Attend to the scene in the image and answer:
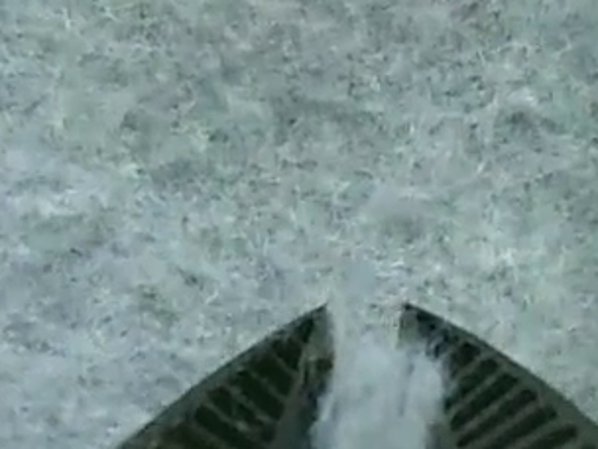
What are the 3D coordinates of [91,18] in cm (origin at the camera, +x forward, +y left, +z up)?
(14.0, 3.2, 3.2)

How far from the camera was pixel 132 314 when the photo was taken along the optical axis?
0.138m

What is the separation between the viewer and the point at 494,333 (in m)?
0.133

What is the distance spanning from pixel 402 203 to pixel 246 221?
2.4cm

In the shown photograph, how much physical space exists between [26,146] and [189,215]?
0.089 ft

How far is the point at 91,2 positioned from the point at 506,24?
0.064m

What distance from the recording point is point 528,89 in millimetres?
133

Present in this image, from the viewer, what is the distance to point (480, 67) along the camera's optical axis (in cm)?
13.4

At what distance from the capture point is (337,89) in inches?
5.36

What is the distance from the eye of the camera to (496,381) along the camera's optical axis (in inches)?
4.36

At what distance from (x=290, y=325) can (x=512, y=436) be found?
0.125ft

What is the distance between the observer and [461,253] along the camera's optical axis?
0.438 ft

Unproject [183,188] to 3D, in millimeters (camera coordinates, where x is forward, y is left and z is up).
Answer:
(138, 17, 6)

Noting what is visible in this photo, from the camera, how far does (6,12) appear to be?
0.464 feet

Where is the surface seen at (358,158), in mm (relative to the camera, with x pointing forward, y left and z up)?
(136, -9, 10)

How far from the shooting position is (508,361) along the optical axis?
11.4 cm

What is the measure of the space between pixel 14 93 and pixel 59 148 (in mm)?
11
